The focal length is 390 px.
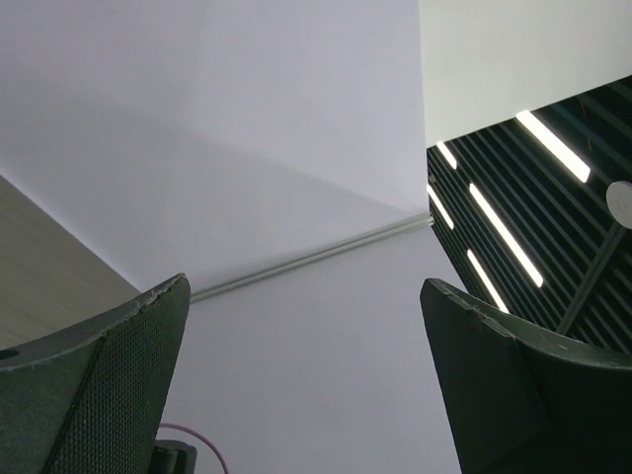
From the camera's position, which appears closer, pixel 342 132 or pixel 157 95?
pixel 157 95

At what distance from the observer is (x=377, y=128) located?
37.19 inches

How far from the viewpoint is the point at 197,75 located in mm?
756

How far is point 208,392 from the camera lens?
107.3 cm

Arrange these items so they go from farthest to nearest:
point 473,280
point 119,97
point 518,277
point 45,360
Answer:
point 473,280 > point 518,277 > point 119,97 > point 45,360

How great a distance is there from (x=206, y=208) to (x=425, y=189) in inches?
24.59

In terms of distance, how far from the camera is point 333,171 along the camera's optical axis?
3.321 ft

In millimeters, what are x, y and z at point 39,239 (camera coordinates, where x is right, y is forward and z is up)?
(-617, 852, -1)

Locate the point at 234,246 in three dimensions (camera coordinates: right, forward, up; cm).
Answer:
(-24.2, 113.8, -2.1)

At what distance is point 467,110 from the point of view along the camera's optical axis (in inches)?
39.26

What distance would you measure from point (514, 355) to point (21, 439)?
95mm

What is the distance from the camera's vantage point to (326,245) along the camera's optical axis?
1232mm

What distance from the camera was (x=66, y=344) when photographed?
84mm

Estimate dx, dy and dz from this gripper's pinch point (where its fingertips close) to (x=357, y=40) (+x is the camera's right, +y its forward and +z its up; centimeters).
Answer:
(8.6, 62.5, 41.6)

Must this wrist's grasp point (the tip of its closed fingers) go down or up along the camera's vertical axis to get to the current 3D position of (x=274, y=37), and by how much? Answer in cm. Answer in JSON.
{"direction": "up", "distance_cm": 40.4}

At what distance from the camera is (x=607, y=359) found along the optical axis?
72 mm

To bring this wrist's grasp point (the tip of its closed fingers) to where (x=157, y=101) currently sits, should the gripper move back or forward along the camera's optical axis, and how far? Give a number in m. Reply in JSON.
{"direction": "forward", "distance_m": 0.625}

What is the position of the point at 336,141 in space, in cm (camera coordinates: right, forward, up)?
(4.7, 94.4, 23.7)

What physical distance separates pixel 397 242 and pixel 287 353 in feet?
1.559

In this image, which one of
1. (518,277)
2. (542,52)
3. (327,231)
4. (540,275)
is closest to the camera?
(542,52)

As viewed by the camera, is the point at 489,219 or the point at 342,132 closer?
the point at 342,132

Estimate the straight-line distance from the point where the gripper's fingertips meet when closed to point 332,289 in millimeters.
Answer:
1036

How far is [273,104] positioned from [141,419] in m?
0.805

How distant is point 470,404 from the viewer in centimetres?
10.7

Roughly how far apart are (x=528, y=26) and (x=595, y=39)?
215 mm

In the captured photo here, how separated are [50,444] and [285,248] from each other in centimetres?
112.5

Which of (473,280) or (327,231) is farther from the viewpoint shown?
(473,280)
